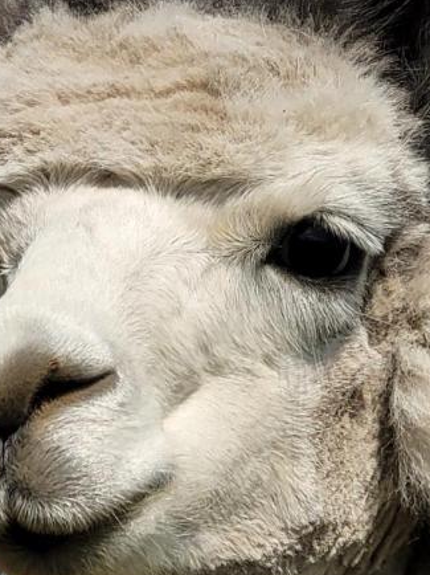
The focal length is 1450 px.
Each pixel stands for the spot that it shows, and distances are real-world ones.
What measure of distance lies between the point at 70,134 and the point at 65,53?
1.01 ft

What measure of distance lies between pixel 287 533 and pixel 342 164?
0.78 metres

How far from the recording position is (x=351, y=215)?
122 inches

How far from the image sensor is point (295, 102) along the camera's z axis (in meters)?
3.14

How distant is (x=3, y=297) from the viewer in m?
2.77

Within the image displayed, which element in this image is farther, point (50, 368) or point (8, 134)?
point (8, 134)

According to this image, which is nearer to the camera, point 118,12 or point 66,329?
point 66,329

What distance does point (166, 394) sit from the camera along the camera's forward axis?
2.83 meters

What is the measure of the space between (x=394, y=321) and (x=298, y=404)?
331mm

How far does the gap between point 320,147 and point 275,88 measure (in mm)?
173

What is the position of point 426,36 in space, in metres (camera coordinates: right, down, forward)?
(0.51, -0.61, 3.50)

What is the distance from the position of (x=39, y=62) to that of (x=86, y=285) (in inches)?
29.4

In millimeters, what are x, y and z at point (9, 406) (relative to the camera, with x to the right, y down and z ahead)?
(-371, 214, 2613)

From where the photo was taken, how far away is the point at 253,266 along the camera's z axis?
10.0 ft

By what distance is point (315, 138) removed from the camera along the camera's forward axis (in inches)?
123

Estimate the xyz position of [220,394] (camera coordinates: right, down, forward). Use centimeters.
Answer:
(1, 22, 294)

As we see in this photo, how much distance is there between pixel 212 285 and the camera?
2.99 m

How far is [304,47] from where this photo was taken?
3.34 meters

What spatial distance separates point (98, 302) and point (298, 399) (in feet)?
1.73

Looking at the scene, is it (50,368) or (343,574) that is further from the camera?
(343,574)

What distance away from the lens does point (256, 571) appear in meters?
2.95
